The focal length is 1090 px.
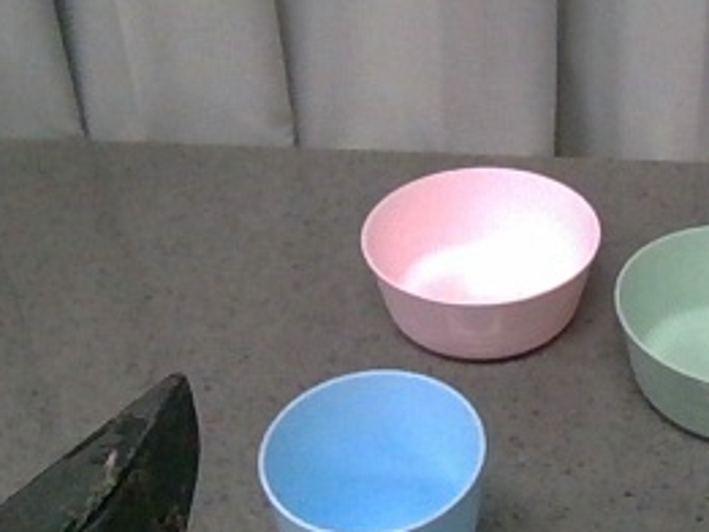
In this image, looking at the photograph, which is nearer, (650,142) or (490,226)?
(490,226)

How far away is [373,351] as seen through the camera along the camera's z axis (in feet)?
1.791

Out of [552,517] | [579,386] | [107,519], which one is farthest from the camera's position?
[579,386]

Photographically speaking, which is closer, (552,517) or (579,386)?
(552,517)

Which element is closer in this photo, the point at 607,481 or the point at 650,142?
the point at 607,481

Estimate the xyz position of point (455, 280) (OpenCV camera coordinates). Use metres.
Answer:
(0.054, 0.008, 0.582)

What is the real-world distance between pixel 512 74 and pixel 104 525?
60.0 centimetres

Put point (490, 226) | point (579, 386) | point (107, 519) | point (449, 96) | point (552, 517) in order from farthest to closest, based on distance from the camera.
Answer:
point (449, 96), point (490, 226), point (579, 386), point (552, 517), point (107, 519)

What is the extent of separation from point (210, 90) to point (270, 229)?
119 mm

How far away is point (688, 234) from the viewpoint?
52.2cm

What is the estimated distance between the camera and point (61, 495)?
8.6 cm

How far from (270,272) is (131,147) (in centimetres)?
18.0

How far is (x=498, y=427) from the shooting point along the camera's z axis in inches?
19.46

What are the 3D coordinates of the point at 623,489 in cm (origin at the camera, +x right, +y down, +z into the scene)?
(11.4, 9.5, 45.6)

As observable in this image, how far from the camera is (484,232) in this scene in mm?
597

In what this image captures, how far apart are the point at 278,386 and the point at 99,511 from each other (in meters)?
0.450

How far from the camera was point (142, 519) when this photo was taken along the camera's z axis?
0.092 m

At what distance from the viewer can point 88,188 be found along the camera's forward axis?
696 millimetres

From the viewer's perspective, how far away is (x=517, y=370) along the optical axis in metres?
0.523

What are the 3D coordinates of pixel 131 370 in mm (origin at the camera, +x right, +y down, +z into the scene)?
(-105, 49, 555)

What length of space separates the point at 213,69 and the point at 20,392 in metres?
0.242

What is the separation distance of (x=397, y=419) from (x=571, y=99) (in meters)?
0.340

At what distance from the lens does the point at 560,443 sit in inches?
18.97
